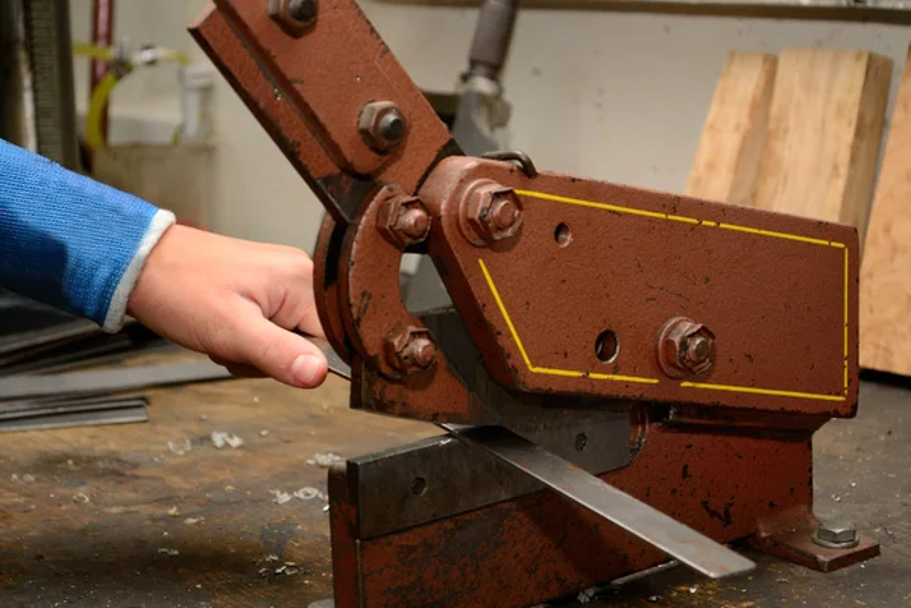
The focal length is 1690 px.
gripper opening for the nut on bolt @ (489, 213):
3.8 centimetres
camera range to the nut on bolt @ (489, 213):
96.3 centimetres
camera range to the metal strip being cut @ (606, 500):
96.8 centimetres
